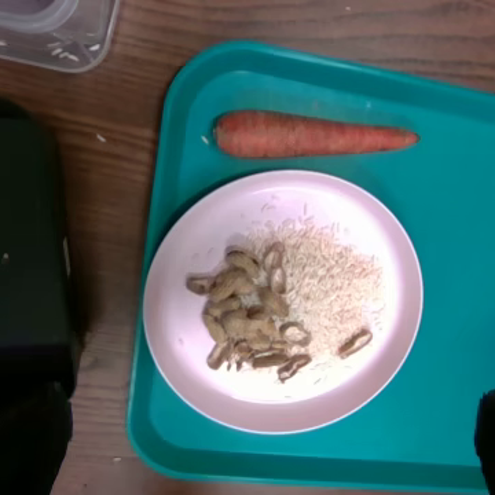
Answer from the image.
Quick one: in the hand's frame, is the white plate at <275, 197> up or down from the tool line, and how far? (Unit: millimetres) The TCP, moving up or down in gripper coordinates to center on the white plate at <275, 197>, needs to go 25 mm down.
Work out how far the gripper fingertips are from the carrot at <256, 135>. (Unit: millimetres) The straight-line distance between the gripper tips and the carrot at <256, 135> is 191 mm.
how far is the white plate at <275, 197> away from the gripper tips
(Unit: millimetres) The gap from the gripper tips to the white plate at <275, 197> is around 203 mm.
